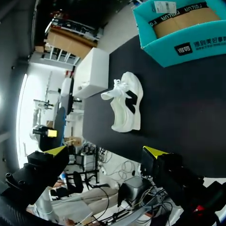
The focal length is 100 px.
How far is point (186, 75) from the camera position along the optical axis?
0.287 metres

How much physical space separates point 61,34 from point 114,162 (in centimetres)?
384.1

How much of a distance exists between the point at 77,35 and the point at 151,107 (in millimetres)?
3607

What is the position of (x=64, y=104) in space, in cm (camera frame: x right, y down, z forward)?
(-99.3, -17.3, 193.0)

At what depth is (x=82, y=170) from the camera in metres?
1.901

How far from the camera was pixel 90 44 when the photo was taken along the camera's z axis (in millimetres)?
2911

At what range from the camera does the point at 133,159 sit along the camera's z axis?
451 millimetres

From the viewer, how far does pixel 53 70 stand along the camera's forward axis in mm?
4423

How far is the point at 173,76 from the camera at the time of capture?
1.092 ft

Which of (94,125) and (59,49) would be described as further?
(59,49)

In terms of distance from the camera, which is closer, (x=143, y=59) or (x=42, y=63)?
(x=143, y=59)

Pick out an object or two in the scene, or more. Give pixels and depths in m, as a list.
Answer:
- shoe (127,106): 0.419 m
- shoebox (158,43): 0.232 m

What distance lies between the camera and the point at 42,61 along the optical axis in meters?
3.905

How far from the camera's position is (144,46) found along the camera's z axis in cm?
26.4

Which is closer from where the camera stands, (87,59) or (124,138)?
(124,138)

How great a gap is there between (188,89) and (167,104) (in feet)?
0.338

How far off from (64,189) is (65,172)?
593mm

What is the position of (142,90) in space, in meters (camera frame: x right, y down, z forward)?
(0.139, -0.104, 0.455)
